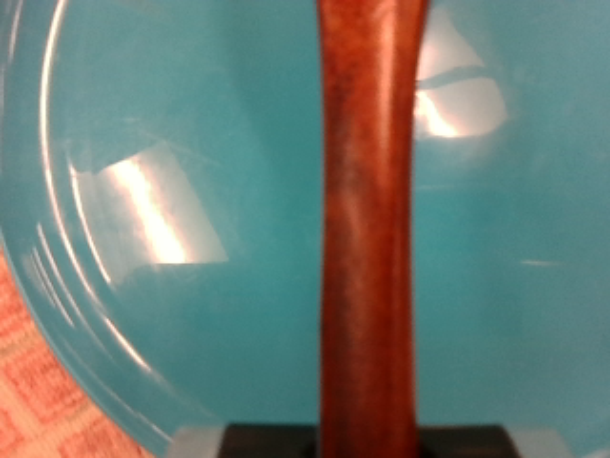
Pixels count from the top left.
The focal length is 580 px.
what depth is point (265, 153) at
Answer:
Along the camera's viewing axis, point (265, 153) is 0.126 metres out.
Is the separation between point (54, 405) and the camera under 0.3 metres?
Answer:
yes
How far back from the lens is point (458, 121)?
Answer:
Along the camera's viewing axis, point (458, 121) is 0.123 metres out.
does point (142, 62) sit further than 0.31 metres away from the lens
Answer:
no
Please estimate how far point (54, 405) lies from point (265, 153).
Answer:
The direct distance between point (54, 405) and point (265, 153) works out to 0.078 metres.
